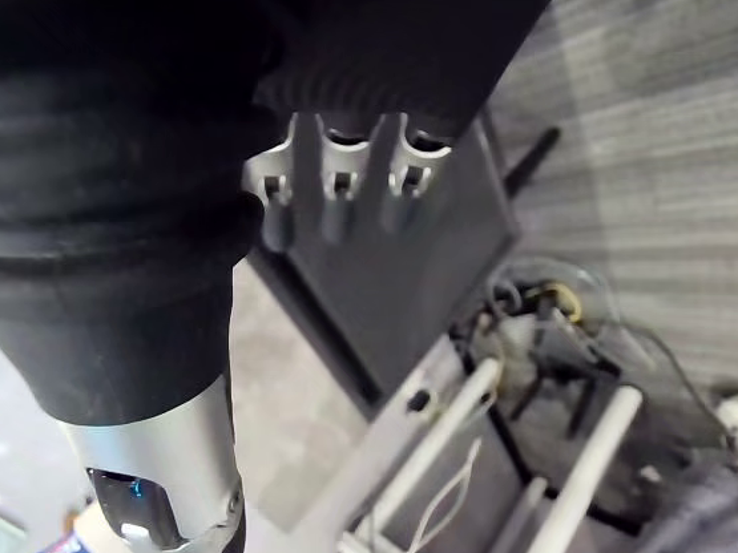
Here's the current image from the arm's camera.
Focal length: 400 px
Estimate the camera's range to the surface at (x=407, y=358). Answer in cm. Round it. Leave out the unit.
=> 49
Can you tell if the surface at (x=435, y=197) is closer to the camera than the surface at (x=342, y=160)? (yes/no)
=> no
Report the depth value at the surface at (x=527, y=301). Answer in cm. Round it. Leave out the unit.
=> 94
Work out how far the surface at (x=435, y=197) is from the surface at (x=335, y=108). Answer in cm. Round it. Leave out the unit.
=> 44
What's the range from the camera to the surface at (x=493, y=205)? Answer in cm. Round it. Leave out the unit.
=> 58
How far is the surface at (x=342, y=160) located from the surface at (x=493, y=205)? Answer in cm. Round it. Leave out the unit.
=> 49
